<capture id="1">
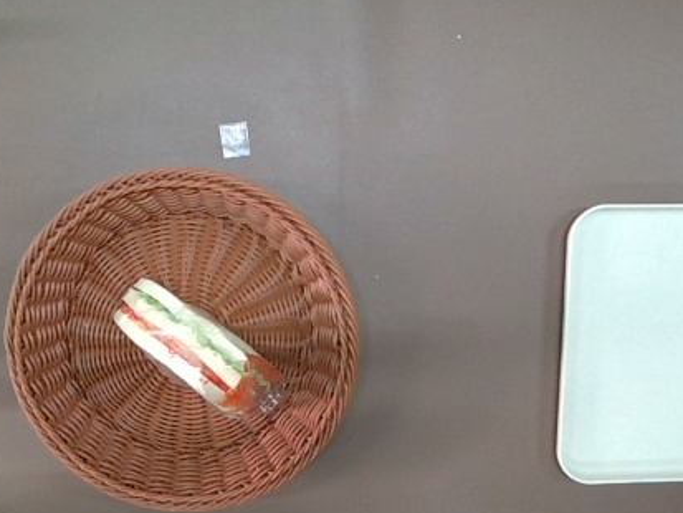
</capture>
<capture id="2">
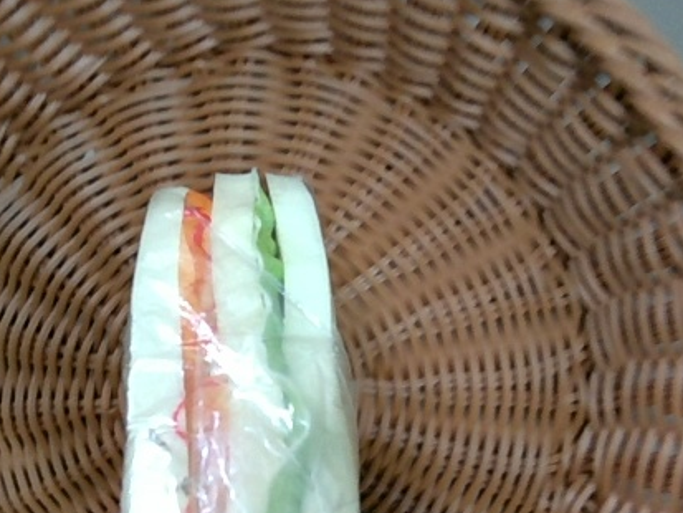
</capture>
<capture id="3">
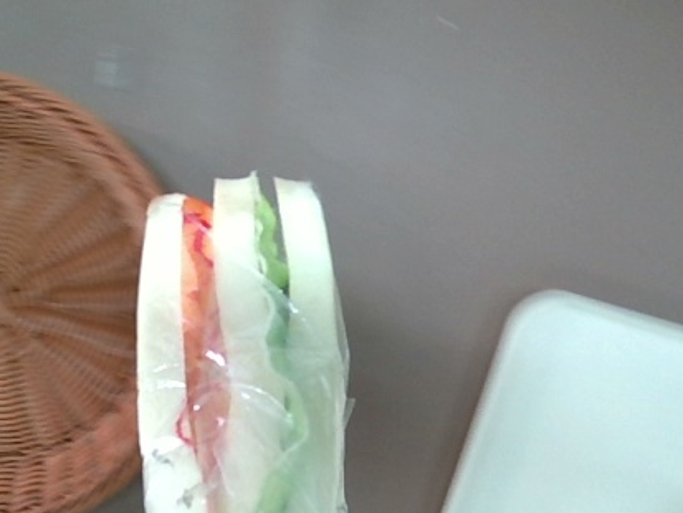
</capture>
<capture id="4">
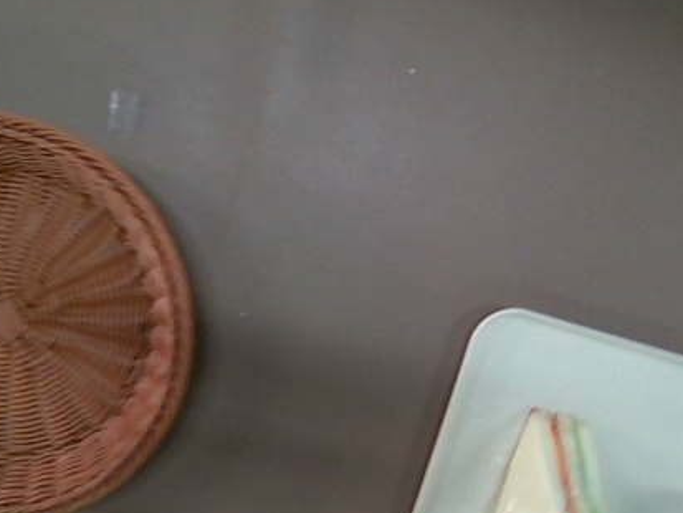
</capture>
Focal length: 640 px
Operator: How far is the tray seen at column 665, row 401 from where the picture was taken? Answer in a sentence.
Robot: The range from the camera to the tray seen at column 665, row 401 is 20.1 in.
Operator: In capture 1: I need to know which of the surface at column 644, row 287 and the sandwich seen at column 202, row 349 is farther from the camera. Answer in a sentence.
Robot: Ranking the surface at column 644, row 287 and the sandwich seen at column 202, row 349 by depth, the farther comes out as the surface at column 644, row 287.
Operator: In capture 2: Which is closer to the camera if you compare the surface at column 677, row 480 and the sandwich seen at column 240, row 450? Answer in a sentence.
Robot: Of the surface at column 677, row 480 and the sandwich seen at column 240, row 450, the lower depth value goes to the sandwich seen at column 240, row 450.
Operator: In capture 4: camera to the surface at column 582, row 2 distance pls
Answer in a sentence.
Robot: By my estimate, the surface at column 582, row 2 is 19.6 in from the camera.
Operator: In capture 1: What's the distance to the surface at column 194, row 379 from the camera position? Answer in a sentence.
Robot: From the lens, the surface at column 194, row 379 is about 18.9 in away.
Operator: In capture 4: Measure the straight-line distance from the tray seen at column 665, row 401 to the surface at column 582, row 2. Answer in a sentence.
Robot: The Euclidean distance from the tray seen at column 665, row 401 to the surface at column 582, row 2 measures 12.2 in.
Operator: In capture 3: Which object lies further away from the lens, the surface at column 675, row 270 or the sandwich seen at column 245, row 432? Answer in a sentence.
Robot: Between the sandwich seen at column 245, row 432 and the surface at column 675, row 270, the one that lies farther from the camera is the surface at column 675, row 270.
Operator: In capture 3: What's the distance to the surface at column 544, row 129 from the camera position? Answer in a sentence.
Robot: The range from the camera to the surface at column 544, row 129 is 17.5 in.
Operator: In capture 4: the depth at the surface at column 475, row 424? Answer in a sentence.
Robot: The surface at column 475, row 424 lies at roughly 19.8 in from the camera.
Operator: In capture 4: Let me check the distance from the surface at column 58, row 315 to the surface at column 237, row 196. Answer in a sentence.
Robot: The real-world distance between the surface at column 58, row 315 and the surface at column 237, row 196 is approximately 6.6 in.
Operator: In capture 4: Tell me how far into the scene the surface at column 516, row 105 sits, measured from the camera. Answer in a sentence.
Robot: The estimated depth of the surface at column 516, row 105 from the camera is 19.7 in.
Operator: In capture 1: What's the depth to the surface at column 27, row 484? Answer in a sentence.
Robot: By my estimate, the surface at column 27, row 484 is 22.8 in from the camera.
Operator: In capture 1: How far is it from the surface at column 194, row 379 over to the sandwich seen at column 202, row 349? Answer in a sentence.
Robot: The segment joining the surface at column 194, row 379 and the sandwich seen at column 202, row 349 has a length of 0.9 in.
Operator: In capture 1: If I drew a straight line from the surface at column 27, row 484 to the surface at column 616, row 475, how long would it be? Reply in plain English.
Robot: Straight-line distance, the surface at column 27, row 484 to the surface at column 616, row 475: 22.4 in.
